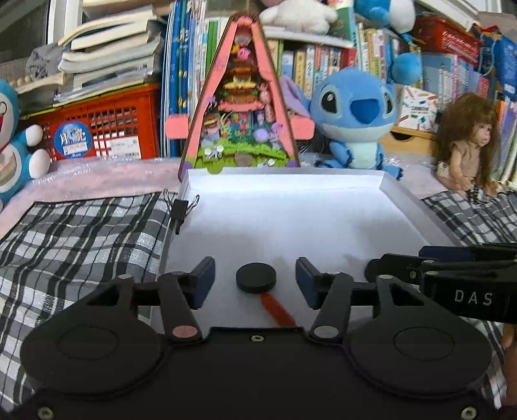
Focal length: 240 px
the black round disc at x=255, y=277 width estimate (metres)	0.03
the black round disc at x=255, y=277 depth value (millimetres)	190
